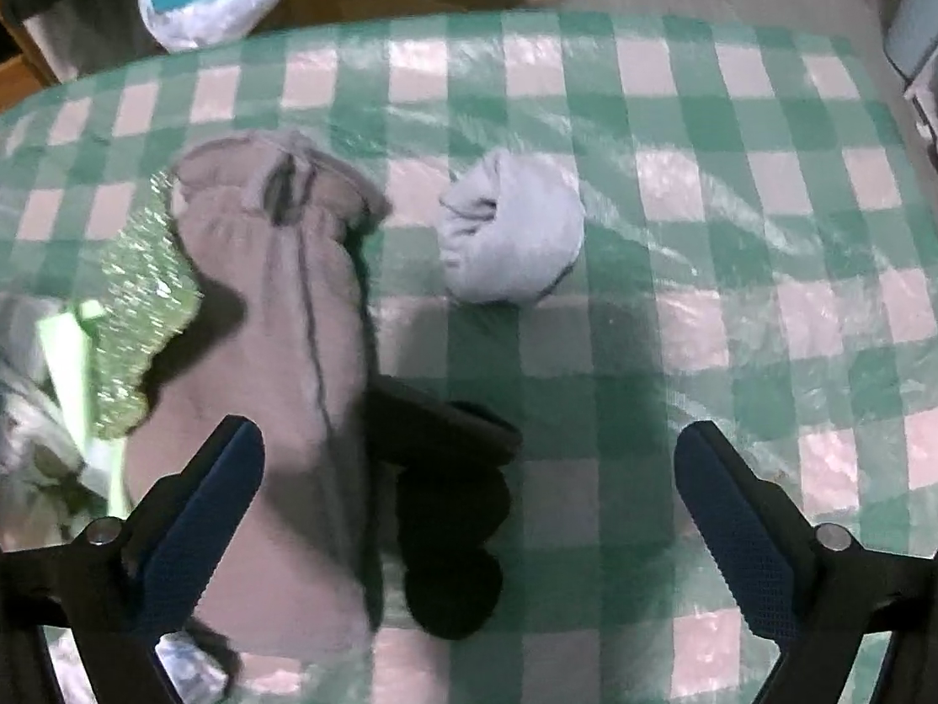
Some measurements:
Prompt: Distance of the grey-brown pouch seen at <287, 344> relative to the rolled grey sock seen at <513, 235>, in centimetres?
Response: 9.2cm

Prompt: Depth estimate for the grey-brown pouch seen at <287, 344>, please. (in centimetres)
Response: 18.2cm

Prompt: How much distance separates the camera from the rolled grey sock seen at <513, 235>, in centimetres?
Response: 18.9cm

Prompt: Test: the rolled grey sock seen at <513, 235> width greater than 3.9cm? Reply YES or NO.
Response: YES

